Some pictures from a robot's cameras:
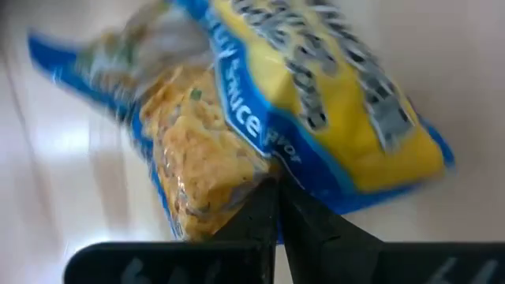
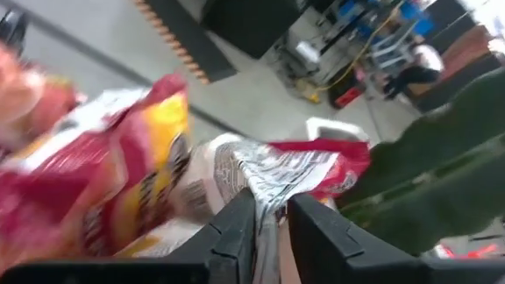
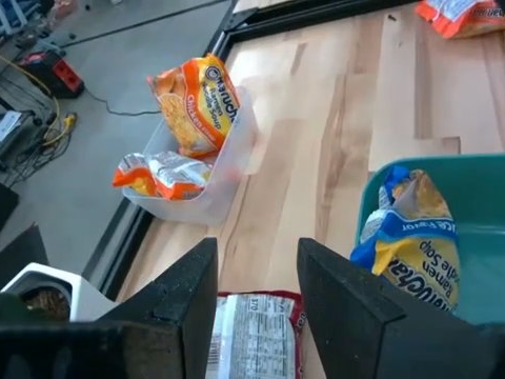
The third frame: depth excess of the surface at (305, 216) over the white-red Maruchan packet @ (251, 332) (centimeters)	9.0
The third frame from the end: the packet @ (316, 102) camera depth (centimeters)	9.3
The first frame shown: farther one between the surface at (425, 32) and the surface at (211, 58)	surface at (211, 58)
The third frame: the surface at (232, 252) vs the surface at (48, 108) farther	surface at (48, 108)
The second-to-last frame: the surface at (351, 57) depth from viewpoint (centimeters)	372.8
